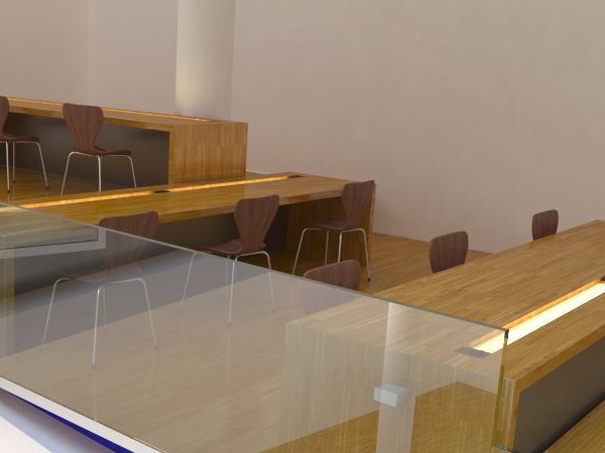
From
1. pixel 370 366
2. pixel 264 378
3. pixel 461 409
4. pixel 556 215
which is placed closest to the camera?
pixel 461 409

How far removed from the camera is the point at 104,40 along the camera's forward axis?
962 cm

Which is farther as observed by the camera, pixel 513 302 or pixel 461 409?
pixel 513 302

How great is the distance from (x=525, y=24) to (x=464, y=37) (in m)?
0.51

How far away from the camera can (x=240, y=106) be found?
867 cm

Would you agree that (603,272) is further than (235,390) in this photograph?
Yes

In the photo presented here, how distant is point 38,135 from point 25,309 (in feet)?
14.1

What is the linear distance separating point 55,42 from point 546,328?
301 inches

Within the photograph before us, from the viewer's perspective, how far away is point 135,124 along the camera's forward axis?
598cm

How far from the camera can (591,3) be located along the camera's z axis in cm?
671

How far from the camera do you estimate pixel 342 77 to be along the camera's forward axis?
314 inches

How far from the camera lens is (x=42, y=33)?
9.27 m

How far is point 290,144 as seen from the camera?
838cm

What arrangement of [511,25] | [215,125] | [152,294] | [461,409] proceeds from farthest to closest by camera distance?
[511,25], [215,125], [152,294], [461,409]

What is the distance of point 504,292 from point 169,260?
4.21 feet

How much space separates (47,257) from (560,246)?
8.11ft

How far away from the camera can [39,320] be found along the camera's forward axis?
3.61 metres

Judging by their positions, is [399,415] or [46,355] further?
[46,355]

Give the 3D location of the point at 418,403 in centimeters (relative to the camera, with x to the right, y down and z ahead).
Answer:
(32, 49, 248)

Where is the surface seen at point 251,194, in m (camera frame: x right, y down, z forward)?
(-0.32, -0.19, 5.55)

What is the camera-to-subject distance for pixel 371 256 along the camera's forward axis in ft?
22.7

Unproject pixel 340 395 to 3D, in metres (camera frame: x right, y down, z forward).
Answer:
(0.11, 0.50, 2.65)

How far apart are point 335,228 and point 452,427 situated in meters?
3.55
